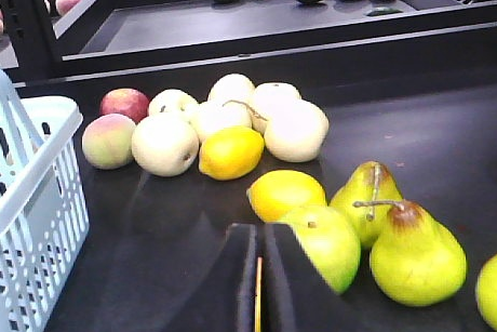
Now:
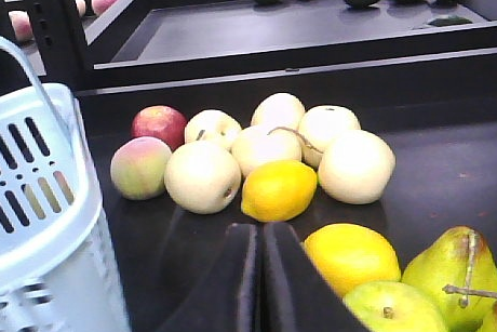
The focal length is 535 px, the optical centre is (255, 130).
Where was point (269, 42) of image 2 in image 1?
[224, 33]
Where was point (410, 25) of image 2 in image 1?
[350, 17]
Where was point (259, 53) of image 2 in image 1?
[215, 42]
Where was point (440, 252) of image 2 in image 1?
[354, 182]
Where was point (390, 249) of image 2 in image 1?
[319, 186]
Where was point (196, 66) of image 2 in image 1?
[157, 55]
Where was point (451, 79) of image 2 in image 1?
[382, 60]
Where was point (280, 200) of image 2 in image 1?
[231, 159]
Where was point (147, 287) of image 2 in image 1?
[119, 233]
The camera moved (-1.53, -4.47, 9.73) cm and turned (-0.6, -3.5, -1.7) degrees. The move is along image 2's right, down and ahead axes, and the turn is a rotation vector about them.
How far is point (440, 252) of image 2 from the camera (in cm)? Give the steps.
Same point in image 1: (354, 182)
Lens distortion: small
Without the rotation = (354, 182) rotated by (0.6, 3.5, 1.7) degrees = (387, 180)
Disparity in y = 180 − 252 = -72 px
Pixels from centre = 180 − 130 = 50 px
Depth = (focal length × move down − pixels from centre × move ahead) / disparity = (535 × (-4.47) − 50 × 9.73) / (-72) = (-2391.45 − 486.5) / (-72) = -2877.95 / (-72) = 40.0 cm
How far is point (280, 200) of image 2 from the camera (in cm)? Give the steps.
Same point in image 1: (231, 159)
Lens distortion: small
Without the rotation = (231, 159) rotated by (0.6, 3.5, 1.7) degrees = (263, 153)
Disparity in y = 153 − 200 = -47 px
Pixels from centre = 153 − 130 = 23 px
Depth = (focal length × move down − pixels from centre × move ahead) / disparity = (535 × (-4.47) − 23 × 9.73) / (-47) = (-2391.45 − 223.79) / (-47) = -2615.24 / (-47) = 55.6 cm
